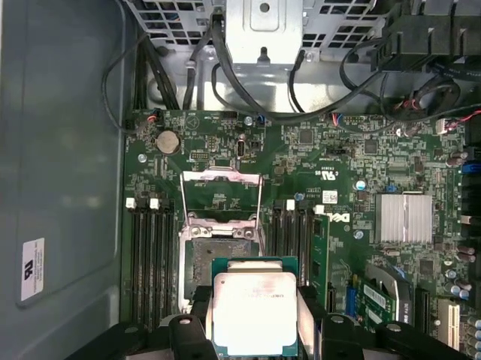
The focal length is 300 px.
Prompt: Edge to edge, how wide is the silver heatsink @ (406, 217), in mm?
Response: Probably around 47 millimeters.

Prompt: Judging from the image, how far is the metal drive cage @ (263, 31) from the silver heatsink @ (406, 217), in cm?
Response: 19.0 centimeters

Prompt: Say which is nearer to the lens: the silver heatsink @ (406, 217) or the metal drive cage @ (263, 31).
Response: Should be the metal drive cage.

